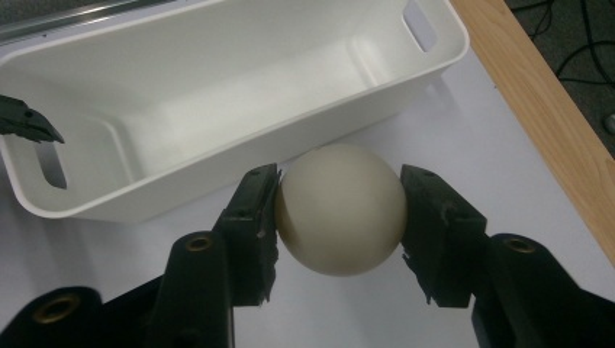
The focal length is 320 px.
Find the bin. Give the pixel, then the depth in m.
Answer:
(218,87), 0.278 m

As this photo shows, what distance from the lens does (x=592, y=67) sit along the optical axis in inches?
45.28

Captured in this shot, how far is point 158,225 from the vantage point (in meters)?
0.247

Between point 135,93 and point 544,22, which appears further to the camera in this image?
point 544,22

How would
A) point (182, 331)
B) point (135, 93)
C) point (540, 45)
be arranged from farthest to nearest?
1. point (540, 45)
2. point (135, 93)
3. point (182, 331)

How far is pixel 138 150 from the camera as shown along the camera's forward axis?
26.0 cm

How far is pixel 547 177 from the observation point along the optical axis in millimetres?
300

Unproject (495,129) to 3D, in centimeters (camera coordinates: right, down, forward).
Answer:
(18.4, -4.3, 30.6)

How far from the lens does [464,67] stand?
319 mm

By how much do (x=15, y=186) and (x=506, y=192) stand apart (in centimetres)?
35.5

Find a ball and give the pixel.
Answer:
(338, 209)

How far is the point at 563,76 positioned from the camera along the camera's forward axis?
1126mm

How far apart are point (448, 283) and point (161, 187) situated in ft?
0.518

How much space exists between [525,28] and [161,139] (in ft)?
4.538

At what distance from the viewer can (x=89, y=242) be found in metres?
0.238

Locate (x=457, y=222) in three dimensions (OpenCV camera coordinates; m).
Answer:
(0.034, 0.011, 0.071)

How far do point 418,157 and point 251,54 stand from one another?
17.3 cm

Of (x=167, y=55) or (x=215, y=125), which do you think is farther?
(x=215, y=125)

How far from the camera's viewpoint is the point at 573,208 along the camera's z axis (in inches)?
11.63
